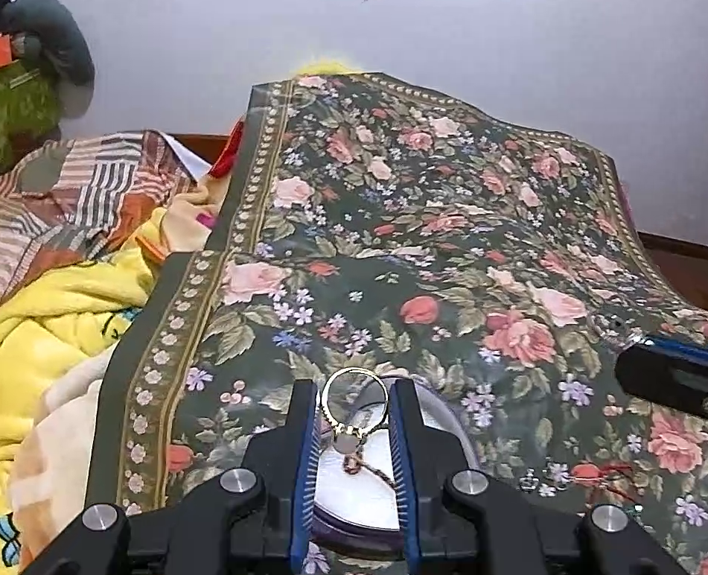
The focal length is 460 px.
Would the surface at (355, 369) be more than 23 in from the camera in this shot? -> no
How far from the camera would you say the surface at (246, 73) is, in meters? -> around 1.382 m
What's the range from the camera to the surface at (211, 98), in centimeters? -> around 142.6 cm
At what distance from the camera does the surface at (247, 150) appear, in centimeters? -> around 61.8 cm
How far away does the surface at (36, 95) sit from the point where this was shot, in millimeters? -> around 1153 mm
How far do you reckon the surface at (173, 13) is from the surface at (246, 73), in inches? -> around 13.3 in
